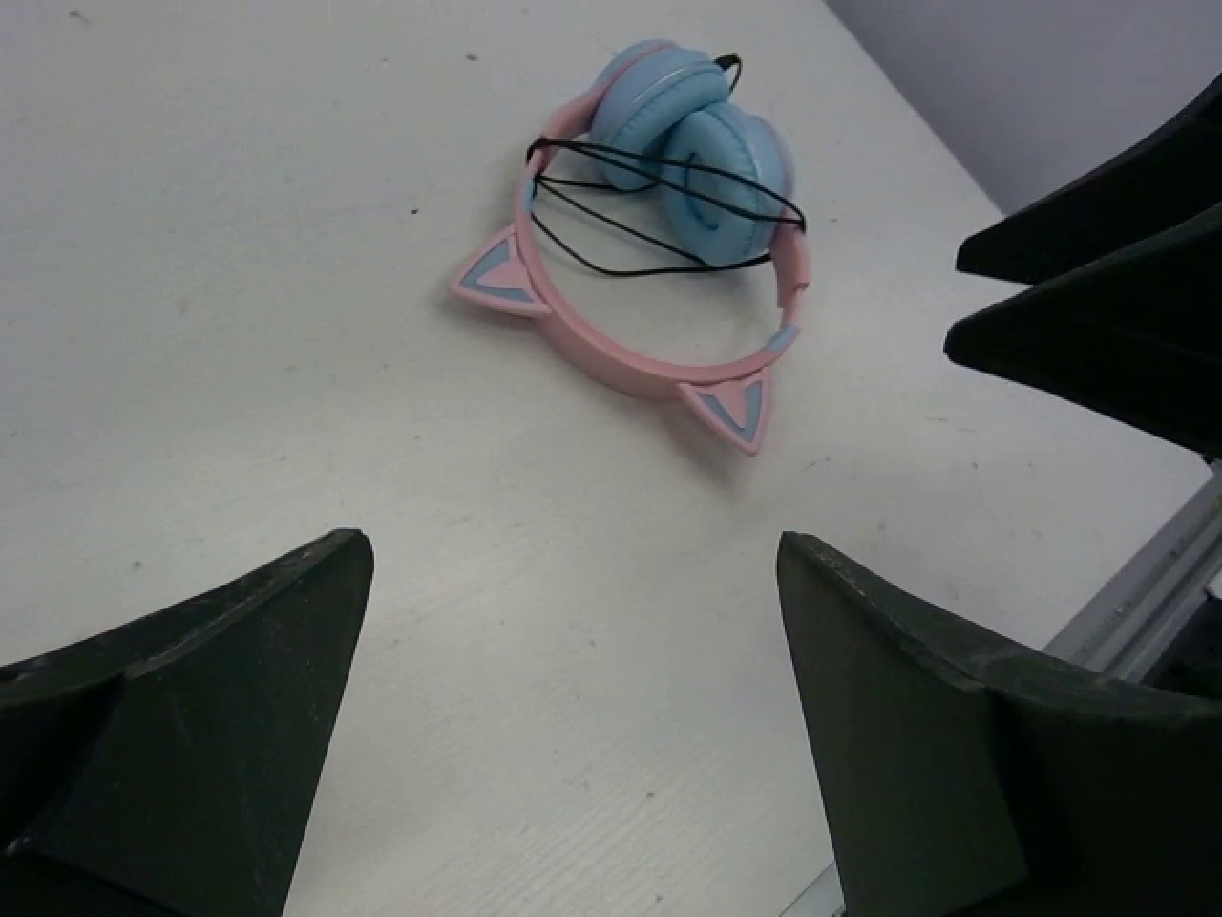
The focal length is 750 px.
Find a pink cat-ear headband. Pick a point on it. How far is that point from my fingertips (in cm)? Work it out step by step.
Where the fingertips would meet: pixel (569, 550), depth ~ 14.9 cm
Pink cat-ear headband: pixel (659, 96), depth ~ 39.9 cm
Forward = object depth - fingertip depth = 39.9 - 14.9 = 25.0 cm
Right of the fingertips ~ 3.9 cm
Down from the fingertips ~ -21.4 cm
Distance = sqrt(forward**2 + right**2 + down**2) = sqrt(25.0**2 + 3.9**2 + (-21.4)**2) = 33.1 cm
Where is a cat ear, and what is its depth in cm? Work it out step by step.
Position in the image: (736, 405)
Edge pixels: (725, 383), (738, 447)
Apparent size = sqrt((738 - 725)**2 + (447 - 383)**2) = 65 px
Actual size ~ 3.4 cm
Distance = focal length * actual size / apparent size = 750 * 3.4 / 65 = 39.2 cm
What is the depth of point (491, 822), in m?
0.283
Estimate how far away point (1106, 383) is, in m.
0.212
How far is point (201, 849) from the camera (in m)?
0.090
